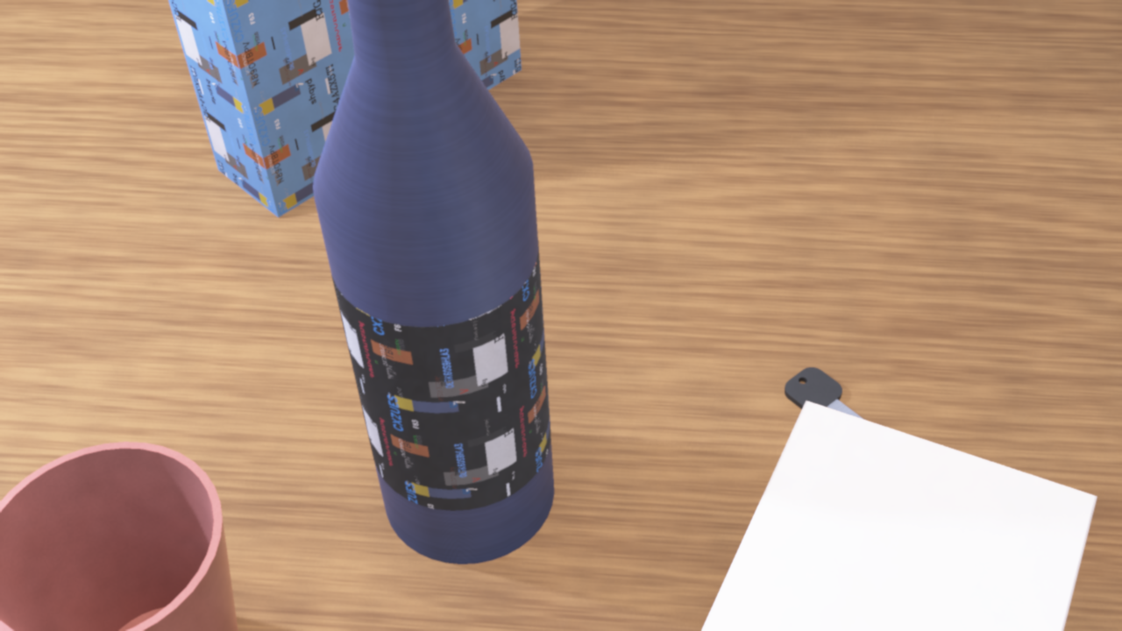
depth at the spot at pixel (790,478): 47 cm
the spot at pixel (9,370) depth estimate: 65 cm
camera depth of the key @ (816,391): 62 cm
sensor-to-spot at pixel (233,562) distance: 57 cm
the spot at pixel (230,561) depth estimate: 57 cm
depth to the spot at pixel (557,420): 62 cm
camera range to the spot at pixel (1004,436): 60 cm
